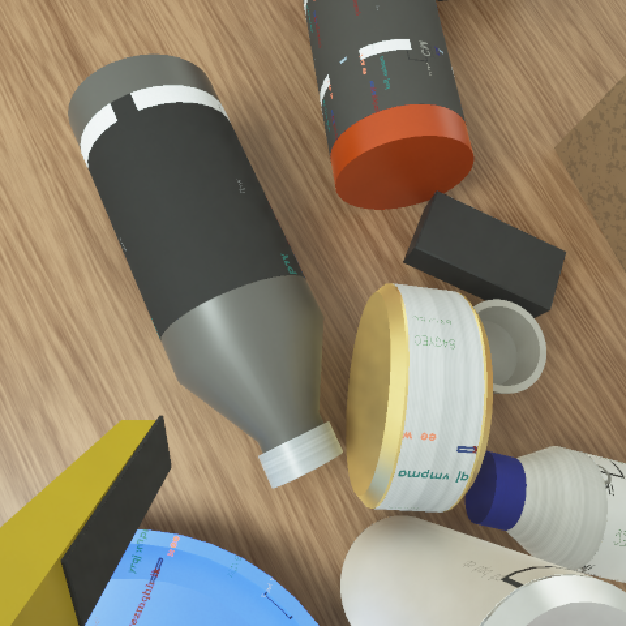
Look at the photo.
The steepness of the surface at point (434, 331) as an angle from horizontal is 22 deg.
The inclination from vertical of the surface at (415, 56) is 85 deg.
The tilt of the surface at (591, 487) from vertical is 69 deg.
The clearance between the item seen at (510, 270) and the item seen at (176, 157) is 0.06 m.
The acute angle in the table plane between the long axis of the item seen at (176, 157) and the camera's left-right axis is 65 deg.
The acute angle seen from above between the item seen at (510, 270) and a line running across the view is 23 deg.
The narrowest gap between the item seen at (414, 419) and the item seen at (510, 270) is 0.03 m.
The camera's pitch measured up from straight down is 17 deg.
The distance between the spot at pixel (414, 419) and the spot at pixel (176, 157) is 0.13 m.
